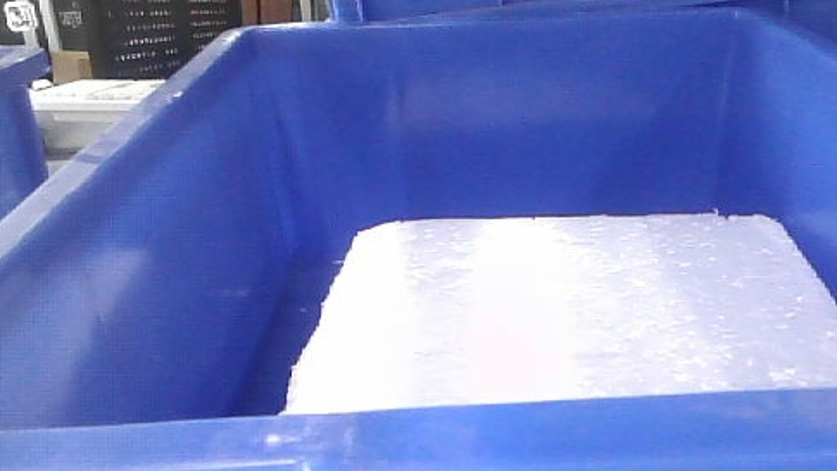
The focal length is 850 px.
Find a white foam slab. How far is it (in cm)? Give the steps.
Location: (584, 306)
Edge pixels: (320, 319), (829, 295)
Apparent span = √((829 - 320)² + (319 - 295)²) = 510 px
Actual span ≈ 23.7 cm
Depth = focal length × actual span / apparent span = 850 × 23.7 / 510 = 39.5 cm
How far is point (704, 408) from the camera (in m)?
0.162
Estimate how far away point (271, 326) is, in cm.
52.8
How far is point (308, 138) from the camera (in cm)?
59.4
